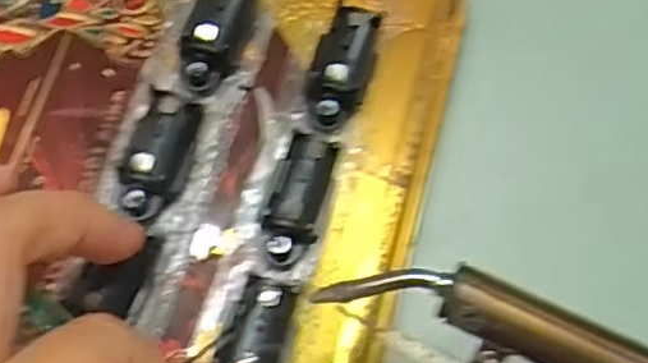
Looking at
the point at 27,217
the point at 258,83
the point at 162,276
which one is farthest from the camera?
the point at 258,83

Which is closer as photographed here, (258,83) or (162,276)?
(162,276)

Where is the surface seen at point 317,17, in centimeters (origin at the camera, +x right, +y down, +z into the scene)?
(-0.2, -4.8, 22.8)

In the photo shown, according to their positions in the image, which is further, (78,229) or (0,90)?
(0,90)

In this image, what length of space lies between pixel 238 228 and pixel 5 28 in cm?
8.8

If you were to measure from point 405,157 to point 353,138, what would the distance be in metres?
0.016

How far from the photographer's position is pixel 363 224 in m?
0.209

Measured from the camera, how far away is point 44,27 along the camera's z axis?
0.715 feet

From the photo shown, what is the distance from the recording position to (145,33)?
0.724 feet

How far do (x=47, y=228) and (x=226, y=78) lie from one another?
0.080 meters

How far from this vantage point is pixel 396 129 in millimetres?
218

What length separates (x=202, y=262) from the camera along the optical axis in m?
0.202

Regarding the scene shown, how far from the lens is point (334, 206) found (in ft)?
0.687

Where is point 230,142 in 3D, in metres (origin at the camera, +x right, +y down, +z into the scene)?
(-0.026, -0.011, 0.213)

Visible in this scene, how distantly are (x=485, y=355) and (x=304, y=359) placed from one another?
0.056 m

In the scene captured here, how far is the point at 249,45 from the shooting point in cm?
22.2

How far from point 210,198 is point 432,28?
0.269ft

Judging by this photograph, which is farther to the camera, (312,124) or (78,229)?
(312,124)

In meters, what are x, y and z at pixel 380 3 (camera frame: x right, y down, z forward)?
(0.017, -0.053, 0.230)

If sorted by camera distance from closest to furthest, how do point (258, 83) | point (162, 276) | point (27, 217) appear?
1. point (27, 217)
2. point (162, 276)
3. point (258, 83)

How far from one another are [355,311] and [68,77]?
102 millimetres

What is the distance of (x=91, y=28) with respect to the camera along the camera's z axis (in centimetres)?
21.9

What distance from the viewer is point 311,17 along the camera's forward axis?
0.748 ft
